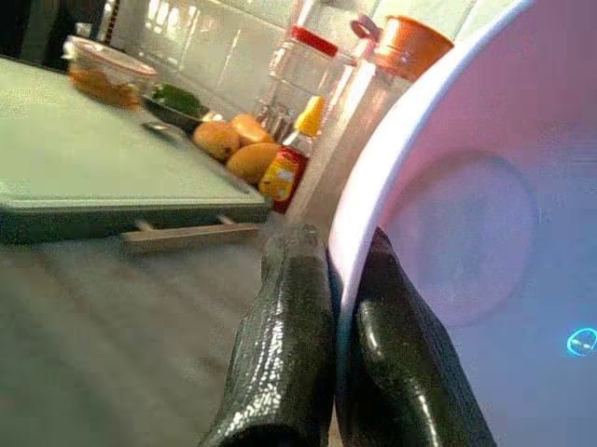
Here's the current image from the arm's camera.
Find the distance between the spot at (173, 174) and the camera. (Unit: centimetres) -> Around 40.7 centimetres
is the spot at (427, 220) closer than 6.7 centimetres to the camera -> No
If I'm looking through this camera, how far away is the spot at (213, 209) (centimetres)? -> Around 38.4 centimetres
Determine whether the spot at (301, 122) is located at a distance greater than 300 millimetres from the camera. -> Yes
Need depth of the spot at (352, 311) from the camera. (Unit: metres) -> Around 0.066 metres
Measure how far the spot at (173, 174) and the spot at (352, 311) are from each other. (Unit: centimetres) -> Around 37.6 centimetres
